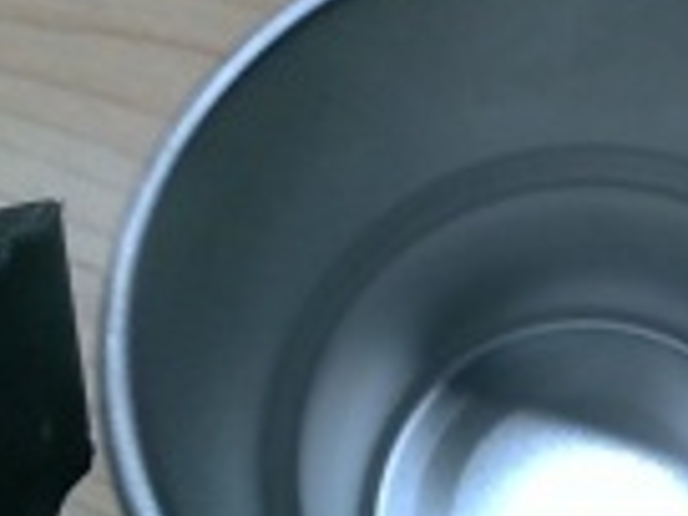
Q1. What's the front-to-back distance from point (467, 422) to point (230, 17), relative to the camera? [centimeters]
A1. About 7.1 cm.

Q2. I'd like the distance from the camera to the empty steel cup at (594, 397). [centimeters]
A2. Depth: 14.2 cm.

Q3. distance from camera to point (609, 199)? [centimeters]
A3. That's 12.7 cm.

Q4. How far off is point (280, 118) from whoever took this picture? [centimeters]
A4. 10.9 cm from the camera.

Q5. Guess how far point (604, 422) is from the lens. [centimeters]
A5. About 14.2 cm from the camera.

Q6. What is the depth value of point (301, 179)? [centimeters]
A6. Looks like 11.5 cm.

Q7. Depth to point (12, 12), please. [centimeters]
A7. It's 22.6 cm away.

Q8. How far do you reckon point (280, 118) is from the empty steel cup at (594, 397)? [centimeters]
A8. The distance is about 6.0 cm.

